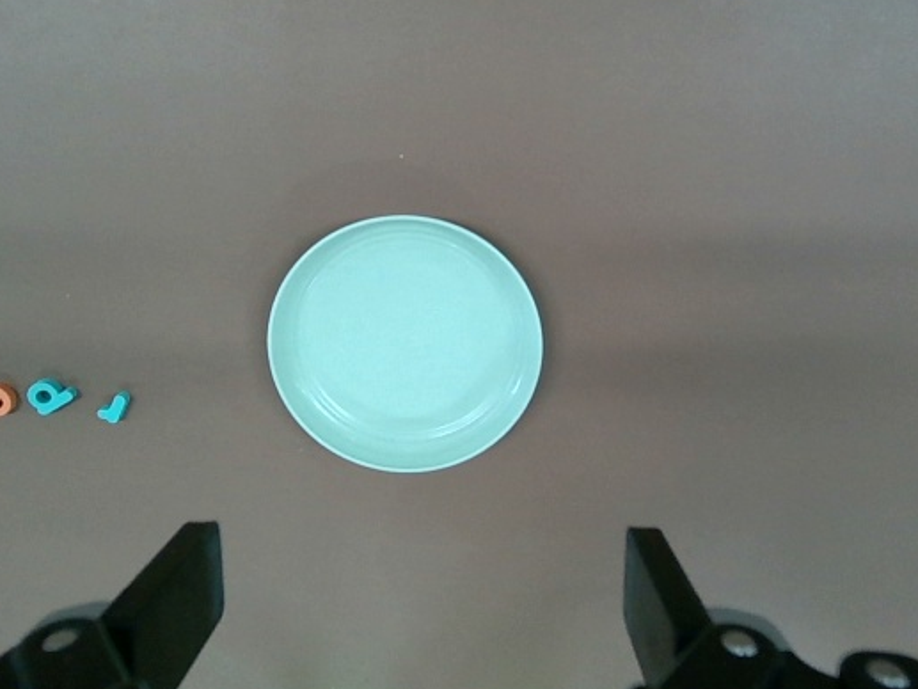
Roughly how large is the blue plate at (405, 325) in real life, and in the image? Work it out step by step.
Real size ≈ 19.7 cm
Opposite edges: (269, 343), (542, 343)
Apparent size = 542 − 269 = 273 px
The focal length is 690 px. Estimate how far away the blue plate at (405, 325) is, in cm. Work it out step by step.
Depth = focal length × real size / apparent size = 690 × 19.7 / 273 = 49.8 cm
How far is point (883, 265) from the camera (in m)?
0.51
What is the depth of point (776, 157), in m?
0.48
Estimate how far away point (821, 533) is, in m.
0.57
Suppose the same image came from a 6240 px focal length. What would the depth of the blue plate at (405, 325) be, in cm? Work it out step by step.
Depth = focal length × real size / apparent size = 6240 × 19.7 / 273 = 450.3 cm
